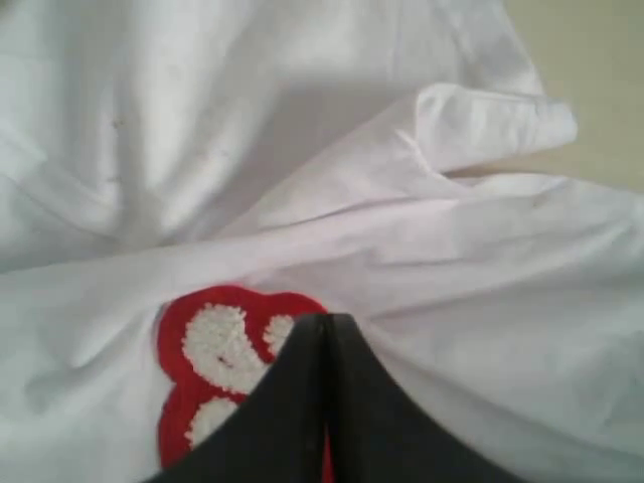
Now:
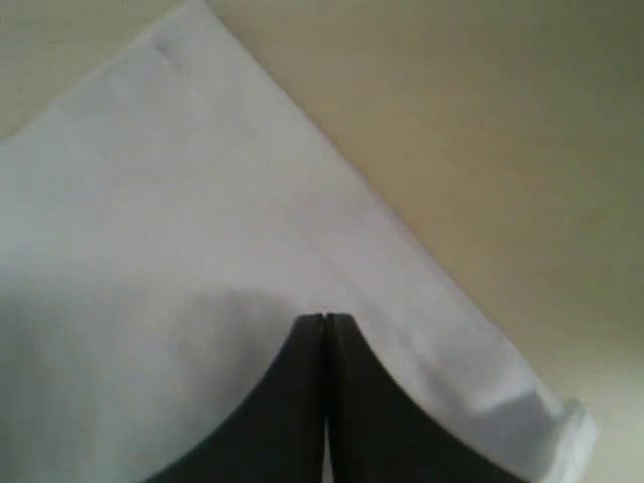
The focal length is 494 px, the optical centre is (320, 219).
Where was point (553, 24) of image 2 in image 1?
out of view
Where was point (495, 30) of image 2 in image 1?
out of view
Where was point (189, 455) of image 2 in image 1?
on the gripper
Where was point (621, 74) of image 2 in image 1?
out of view
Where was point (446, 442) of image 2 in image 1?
on the gripper
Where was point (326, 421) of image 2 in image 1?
on the gripper
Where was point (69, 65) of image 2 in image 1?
out of view
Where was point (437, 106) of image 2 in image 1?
out of view
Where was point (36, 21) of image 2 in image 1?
out of view
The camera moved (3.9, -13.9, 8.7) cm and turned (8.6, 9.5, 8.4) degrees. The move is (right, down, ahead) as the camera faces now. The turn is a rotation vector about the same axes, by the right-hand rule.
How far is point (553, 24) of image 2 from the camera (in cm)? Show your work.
In image 1: out of view, so can't triangulate
Depth by eye: about 17.1 cm
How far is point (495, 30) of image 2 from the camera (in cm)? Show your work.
In image 1: out of view, so can't triangulate
Depth by eye: about 16.6 cm
